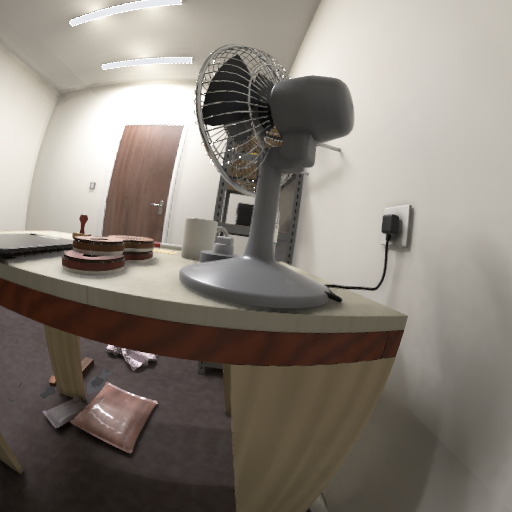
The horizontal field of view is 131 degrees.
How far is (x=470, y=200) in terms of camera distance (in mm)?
220

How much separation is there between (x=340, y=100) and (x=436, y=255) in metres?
0.28

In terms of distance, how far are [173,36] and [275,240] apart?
2.41 metres

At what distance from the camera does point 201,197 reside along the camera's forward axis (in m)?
2.30

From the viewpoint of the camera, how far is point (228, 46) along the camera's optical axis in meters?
0.22

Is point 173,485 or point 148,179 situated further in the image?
point 148,179

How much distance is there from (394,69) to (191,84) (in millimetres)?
2697

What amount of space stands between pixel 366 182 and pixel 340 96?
0.38 m

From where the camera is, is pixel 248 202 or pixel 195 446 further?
pixel 248 202

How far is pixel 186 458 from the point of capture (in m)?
0.54

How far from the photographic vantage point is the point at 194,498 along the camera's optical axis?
377 mm

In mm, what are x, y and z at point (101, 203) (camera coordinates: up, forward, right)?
(616, 2157, -1813)

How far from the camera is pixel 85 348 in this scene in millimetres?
1025

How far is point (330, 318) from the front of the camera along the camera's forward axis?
0.714 feet

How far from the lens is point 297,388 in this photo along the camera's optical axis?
8.68 inches

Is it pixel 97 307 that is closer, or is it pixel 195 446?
pixel 97 307

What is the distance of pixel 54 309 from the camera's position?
16.9 cm

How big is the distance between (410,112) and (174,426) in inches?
49.85

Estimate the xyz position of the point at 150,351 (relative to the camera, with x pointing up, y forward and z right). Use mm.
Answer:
(-94, 191, -104)

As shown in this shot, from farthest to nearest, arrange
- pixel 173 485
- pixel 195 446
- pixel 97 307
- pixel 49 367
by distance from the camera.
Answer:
pixel 49 367, pixel 195 446, pixel 173 485, pixel 97 307

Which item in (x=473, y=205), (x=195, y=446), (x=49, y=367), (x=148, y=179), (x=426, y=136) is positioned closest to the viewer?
(x=473, y=205)

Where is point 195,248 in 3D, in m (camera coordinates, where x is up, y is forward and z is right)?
(0.017, 0.492, -0.136)

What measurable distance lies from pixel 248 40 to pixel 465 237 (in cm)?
238.4
